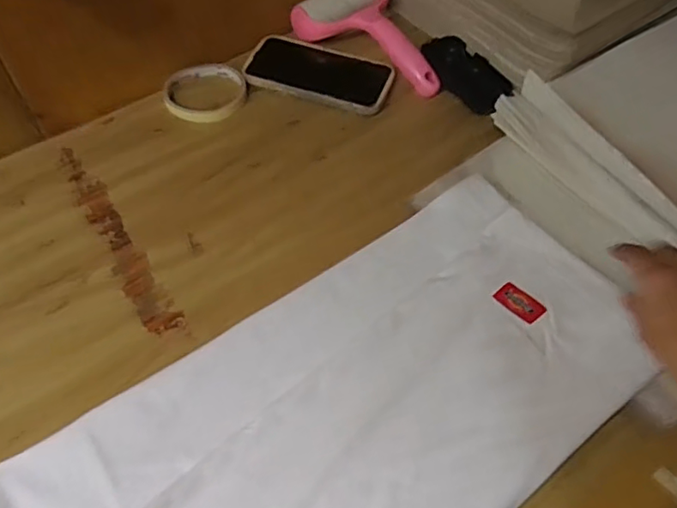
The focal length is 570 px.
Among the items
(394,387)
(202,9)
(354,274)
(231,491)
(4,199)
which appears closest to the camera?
(231,491)

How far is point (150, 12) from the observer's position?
58.3cm

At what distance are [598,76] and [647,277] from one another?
13.59 inches

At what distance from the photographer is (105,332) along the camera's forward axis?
469 millimetres

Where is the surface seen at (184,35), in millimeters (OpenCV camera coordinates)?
(-170, -242, 637)

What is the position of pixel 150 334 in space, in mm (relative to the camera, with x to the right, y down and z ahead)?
(-154, 66, 472)

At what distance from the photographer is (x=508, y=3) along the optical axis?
23.41 inches

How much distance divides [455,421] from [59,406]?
0.30 metres

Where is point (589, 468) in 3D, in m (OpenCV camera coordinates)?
(0.180, 0.154, 0.413)

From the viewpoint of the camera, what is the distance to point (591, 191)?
1.703 feet

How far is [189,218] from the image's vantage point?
53.4cm

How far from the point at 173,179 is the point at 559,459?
0.41m

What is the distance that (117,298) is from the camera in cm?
48.7

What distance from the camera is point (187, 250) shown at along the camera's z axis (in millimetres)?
516

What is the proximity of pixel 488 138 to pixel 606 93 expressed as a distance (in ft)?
0.54

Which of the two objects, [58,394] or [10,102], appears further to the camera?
[10,102]

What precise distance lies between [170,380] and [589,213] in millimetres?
390

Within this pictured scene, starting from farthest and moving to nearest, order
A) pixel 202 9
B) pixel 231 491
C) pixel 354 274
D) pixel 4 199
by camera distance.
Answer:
pixel 202 9 > pixel 4 199 > pixel 354 274 > pixel 231 491

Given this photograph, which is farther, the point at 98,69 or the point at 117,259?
the point at 98,69

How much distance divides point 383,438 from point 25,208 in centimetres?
39.3

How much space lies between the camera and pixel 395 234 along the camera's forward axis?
524 millimetres

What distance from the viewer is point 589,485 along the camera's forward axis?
0.41m

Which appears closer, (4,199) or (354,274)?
(354,274)
